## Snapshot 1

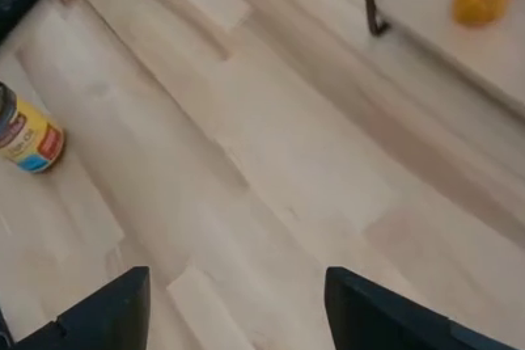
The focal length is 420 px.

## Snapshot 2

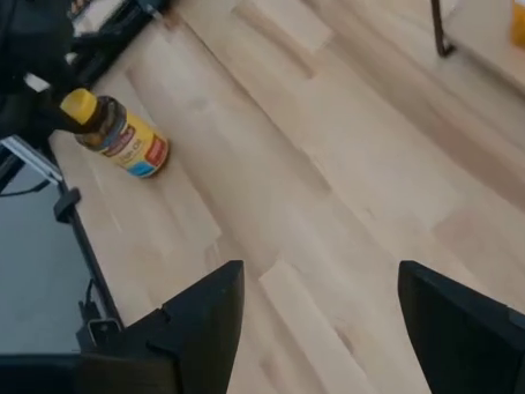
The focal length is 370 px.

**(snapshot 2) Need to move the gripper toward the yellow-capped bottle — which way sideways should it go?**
Left

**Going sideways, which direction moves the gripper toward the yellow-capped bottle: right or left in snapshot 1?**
Left

